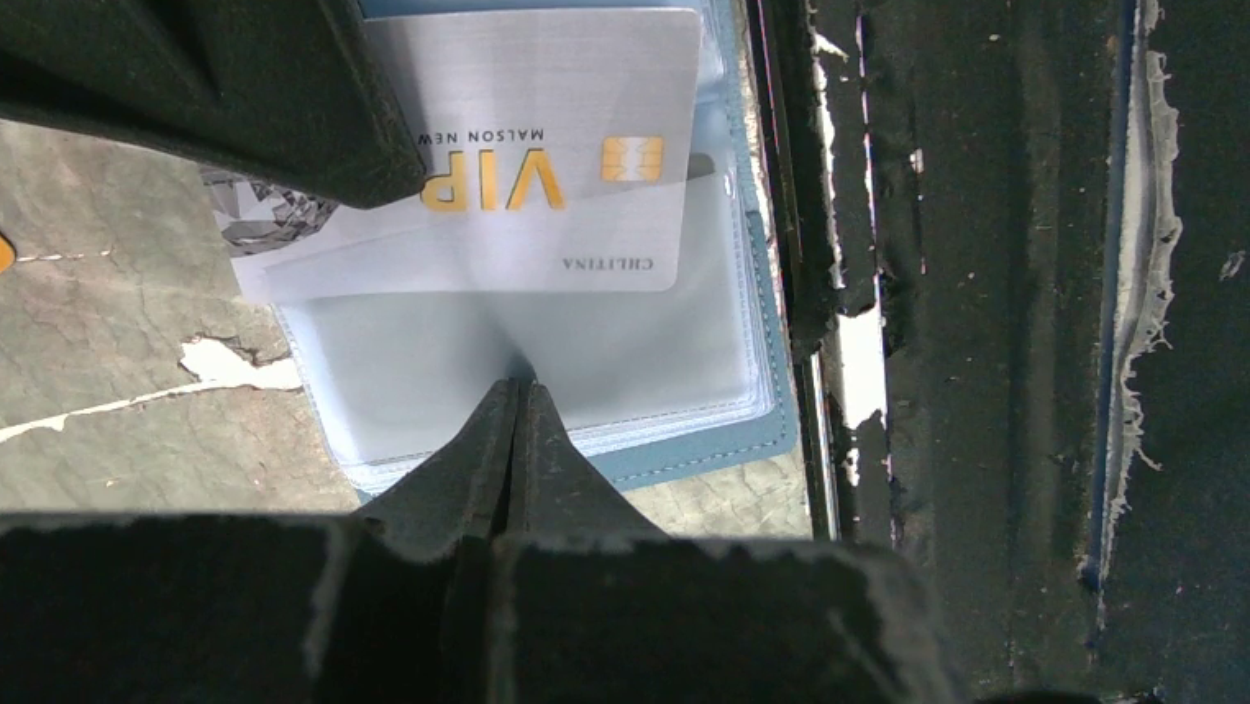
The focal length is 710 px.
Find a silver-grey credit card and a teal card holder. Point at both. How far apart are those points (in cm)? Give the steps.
Silver-grey credit card: pixel (581, 89), depth ≈ 12.5 cm
Teal card holder: pixel (717, 445), depth ≈ 16.8 cm
Offset in the image plane ≈ 7.9 cm
Depth offset = 16.8 - 12.5 = 4.3 cm
Distance = sqrt(offset in the image plane^2 + depth offset^2) = sqrt(7.9^2 + 4.3^2) = 9.0 cm
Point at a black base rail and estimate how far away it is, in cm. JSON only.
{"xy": [991, 310], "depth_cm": 16.0}
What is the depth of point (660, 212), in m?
0.14
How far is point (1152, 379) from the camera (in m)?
0.16
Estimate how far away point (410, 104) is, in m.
0.12
